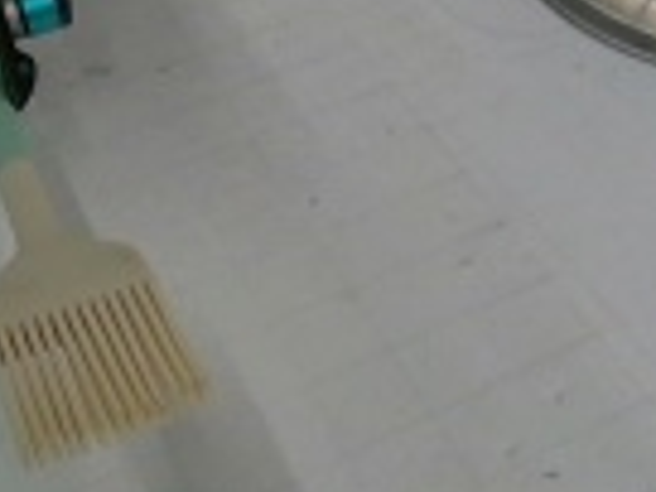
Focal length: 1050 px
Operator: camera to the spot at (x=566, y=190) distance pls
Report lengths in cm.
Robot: 30.0 centimetres.
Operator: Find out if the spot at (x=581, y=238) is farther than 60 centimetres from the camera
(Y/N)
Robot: N.
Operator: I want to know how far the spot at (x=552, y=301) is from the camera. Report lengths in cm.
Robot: 27.9 centimetres.
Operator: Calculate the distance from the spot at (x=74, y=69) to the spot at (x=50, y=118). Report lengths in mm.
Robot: 21 millimetres.
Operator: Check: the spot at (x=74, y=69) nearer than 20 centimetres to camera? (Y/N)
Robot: N.
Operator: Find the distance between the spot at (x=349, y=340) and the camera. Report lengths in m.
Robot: 0.269 metres.
